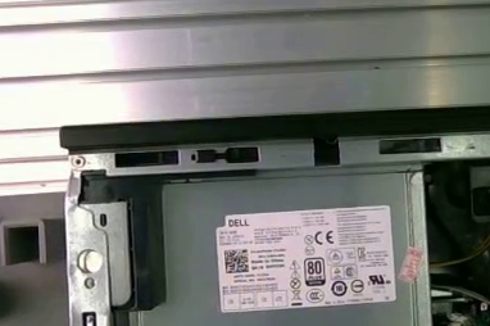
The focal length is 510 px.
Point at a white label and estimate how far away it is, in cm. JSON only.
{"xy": [317, 257], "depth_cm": 22.3}
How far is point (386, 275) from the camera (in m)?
0.224
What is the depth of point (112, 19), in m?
0.382
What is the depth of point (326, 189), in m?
0.224
